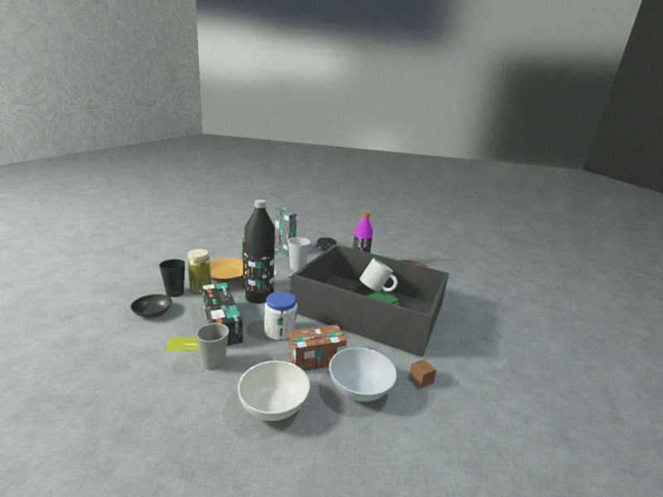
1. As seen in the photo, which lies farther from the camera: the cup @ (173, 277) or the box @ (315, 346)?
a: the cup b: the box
a
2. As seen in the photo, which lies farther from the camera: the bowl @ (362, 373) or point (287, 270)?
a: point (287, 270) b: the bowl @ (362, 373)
a
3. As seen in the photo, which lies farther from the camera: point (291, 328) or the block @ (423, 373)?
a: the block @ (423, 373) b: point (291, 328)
b
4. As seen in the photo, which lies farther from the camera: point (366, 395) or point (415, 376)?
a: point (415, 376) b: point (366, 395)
a
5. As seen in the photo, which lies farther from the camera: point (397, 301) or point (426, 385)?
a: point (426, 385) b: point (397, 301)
b
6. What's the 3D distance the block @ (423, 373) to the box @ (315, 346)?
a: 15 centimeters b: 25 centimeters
b
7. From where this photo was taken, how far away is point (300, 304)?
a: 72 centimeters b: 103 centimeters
b
